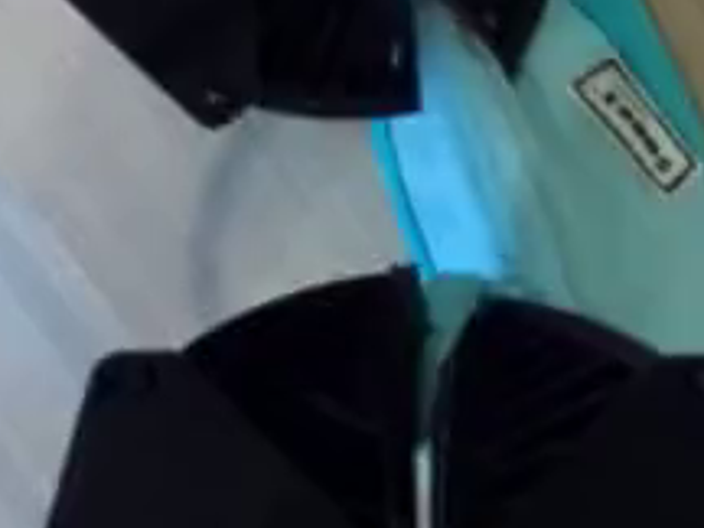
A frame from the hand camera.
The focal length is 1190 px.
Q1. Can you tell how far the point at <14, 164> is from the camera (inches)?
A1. 13.5 in.

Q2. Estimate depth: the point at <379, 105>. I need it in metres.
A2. 0.232 m.

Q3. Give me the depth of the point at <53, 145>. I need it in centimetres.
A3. 33.8 cm.

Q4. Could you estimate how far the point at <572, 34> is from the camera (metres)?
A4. 0.255 m.

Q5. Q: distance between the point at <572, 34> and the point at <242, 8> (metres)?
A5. 0.086 m.

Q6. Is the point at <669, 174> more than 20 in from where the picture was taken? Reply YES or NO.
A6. NO.

